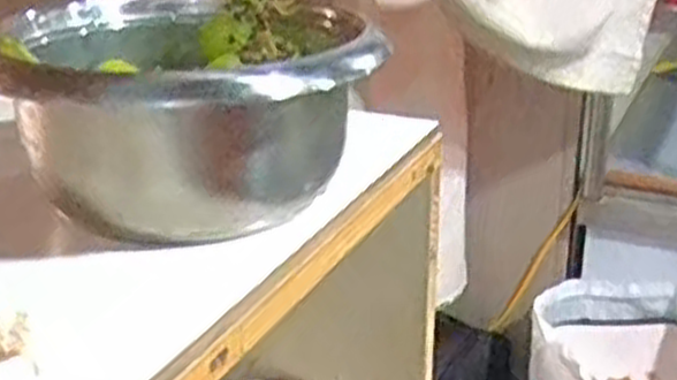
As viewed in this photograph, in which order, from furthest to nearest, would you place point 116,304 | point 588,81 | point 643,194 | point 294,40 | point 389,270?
point 643,194, point 588,81, point 389,270, point 294,40, point 116,304

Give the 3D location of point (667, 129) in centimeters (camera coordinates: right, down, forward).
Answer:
(77.3, -14.3, 213.7)

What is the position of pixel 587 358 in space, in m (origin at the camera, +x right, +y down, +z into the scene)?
(0.425, 0.288, 1.556)

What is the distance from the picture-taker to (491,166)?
161.8cm

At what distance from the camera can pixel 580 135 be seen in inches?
62.03

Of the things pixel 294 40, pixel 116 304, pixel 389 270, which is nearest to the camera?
pixel 116 304

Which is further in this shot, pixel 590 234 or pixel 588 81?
pixel 590 234

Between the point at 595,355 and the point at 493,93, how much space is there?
48.0 cm

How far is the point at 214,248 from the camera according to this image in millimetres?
418

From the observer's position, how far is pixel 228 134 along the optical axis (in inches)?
16.92

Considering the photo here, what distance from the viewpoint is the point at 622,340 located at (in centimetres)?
155.9

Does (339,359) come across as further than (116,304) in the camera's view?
Yes

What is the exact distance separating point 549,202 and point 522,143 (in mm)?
123

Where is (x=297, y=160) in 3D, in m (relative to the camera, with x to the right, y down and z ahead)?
(-0.020, -0.015, 0.465)

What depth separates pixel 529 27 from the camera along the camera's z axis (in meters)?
1.236

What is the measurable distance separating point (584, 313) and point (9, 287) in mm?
1408

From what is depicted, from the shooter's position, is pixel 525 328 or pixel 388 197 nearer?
pixel 388 197

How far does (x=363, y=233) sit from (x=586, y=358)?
1.156 metres

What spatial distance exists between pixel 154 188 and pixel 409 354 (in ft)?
0.925

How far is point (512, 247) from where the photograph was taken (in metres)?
1.667

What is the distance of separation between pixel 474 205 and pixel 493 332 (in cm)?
24.1

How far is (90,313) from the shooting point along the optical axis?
36.5 cm

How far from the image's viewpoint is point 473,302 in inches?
66.65
